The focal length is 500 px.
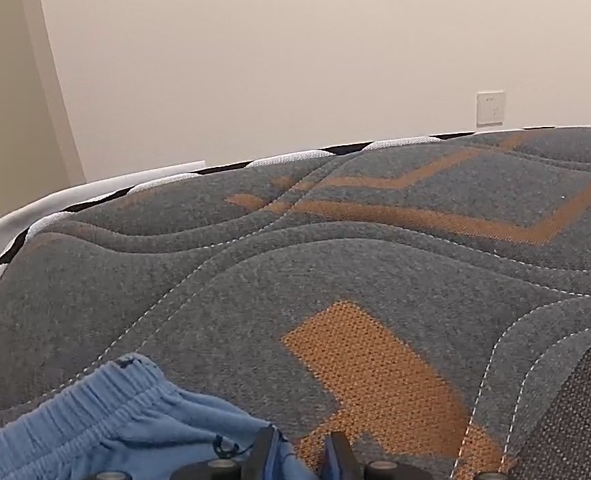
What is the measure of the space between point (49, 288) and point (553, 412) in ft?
0.87

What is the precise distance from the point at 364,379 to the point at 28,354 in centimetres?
16.4

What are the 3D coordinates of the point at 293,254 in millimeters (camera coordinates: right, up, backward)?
(-1, -8, -269)

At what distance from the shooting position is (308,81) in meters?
1.21

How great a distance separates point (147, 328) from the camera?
227mm

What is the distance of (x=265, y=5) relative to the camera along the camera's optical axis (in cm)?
110.5

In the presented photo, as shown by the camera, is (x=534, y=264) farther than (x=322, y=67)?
No

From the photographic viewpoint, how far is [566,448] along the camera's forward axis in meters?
0.15

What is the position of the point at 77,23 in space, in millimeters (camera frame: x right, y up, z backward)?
(-512, 537, -1052)

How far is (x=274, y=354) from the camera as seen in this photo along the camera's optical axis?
206 mm

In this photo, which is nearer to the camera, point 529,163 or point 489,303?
point 489,303

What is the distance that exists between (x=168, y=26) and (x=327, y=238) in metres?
1.01

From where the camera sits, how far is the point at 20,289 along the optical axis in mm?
270

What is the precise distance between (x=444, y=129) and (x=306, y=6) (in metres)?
0.49

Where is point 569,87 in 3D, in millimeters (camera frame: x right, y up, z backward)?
(786, 474, -1277)

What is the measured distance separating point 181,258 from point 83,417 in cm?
15.0

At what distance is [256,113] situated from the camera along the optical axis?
1.24 m

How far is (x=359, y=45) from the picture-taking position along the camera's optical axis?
3.859 feet

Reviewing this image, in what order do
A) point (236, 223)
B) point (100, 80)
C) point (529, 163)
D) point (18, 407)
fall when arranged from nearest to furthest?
1. point (18, 407)
2. point (236, 223)
3. point (529, 163)
4. point (100, 80)

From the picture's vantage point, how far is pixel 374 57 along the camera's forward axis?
3.925 ft

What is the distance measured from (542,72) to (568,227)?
3.912 feet

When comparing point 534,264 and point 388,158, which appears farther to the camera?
point 388,158

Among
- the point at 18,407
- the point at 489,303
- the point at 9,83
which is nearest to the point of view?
the point at 18,407
